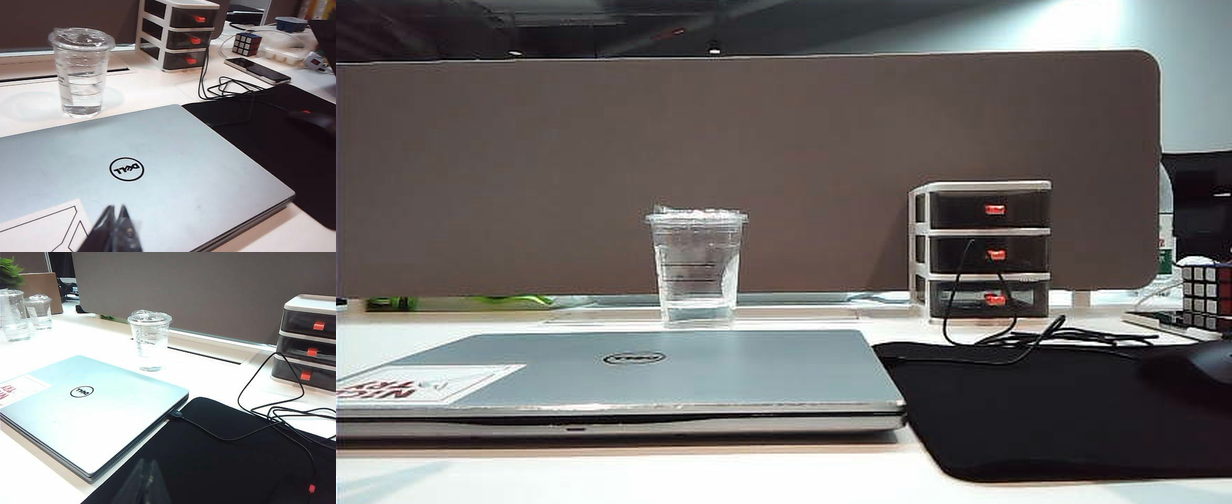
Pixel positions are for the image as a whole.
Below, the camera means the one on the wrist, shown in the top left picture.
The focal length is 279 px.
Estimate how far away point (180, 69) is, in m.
0.685
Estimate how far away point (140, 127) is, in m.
0.399
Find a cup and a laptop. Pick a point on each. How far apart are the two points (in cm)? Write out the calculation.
Cup: at (82, 72), depth ≈ 40.0 cm
Laptop: at (126, 171), depth ≈ 31.7 cm
Gap across the image ≈ 13.9 cm
Depth gap = 40.0 − 31.7 = 8.3 cm
Distance = √(gap across the image² + depth gap²) = √(13.9² + 8.3²) = 16.2 cm
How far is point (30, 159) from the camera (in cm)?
31.5
